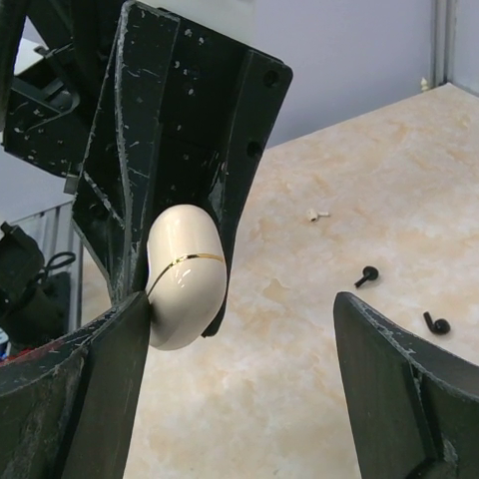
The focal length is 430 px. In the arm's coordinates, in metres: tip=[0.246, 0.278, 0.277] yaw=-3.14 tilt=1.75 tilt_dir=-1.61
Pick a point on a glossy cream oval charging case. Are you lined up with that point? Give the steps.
Glossy cream oval charging case: pixel (188, 273)
Where the gripper would land, going straight down: (243, 301)
Error right in the image: about -0.014 m
Error up in the image: about -0.003 m
Image right, in the arm's axes = (cos(yaw), sin(yaw)) = (cos(-3.14), sin(-3.14)) = (-1.000, -0.002)
Image up, in the arm's axes = (-sin(yaw), cos(yaw)) = (0.002, -1.000)
Move = error right * image right + error up * image up = -0.014 * (-1.000, -0.002) + (-0.003) * (0.002, -1.000) = (0.014, 0.003) m
New position = tip + move = (0.246, 0.278) + (0.014, 0.003) = (0.260, 0.281) m
Distance to move = sqrt(0.014^2 + 0.003^2) = 0.014 m
Lined up (within 0.02 m)? 0.014 < 0.02, so yes
